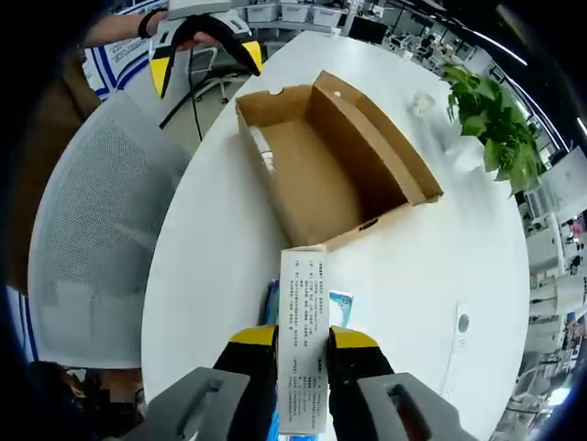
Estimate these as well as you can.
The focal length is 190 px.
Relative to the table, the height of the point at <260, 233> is 0.0 centimeters.
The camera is 26.9 centimeters above the table.
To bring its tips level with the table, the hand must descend 13.3 centimeters.
